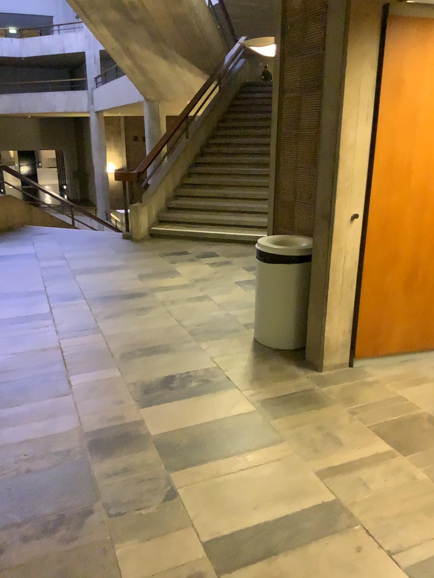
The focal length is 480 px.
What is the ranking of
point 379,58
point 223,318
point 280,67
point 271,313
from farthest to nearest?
point 223,318 → point 280,67 → point 271,313 → point 379,58

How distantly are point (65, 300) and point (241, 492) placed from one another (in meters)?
2.78

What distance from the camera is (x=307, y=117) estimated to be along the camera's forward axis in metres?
3.48

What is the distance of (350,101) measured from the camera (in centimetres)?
262

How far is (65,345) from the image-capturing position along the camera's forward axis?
3.39 metres

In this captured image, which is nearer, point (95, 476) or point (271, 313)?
point (95, 476)

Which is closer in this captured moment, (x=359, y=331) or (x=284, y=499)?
(x=284, y=499)

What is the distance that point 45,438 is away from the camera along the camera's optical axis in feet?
7.75

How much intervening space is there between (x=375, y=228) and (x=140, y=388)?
1.69 m

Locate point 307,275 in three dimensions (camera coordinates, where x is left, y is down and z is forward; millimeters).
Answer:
(-597, -47, 3133)

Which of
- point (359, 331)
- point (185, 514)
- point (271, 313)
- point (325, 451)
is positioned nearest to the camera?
point (185, 514)

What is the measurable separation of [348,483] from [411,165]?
178 centimetres

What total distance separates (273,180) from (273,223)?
340 mm

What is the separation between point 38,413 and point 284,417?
132 cm

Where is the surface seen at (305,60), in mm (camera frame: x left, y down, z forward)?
(-631, -1571, 3393)

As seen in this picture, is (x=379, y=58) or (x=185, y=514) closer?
(x=185, y=514)

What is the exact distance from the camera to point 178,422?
8.21 ft

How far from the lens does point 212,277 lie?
4926 millimetres

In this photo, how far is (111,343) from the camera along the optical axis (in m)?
3.42

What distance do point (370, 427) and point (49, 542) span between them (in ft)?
5.23

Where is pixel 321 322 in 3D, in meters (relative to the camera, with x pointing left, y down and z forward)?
(-0.64, 0.25, 2.94)

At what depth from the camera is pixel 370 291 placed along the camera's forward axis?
2.99 meters

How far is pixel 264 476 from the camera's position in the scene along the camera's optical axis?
2107 millimetres
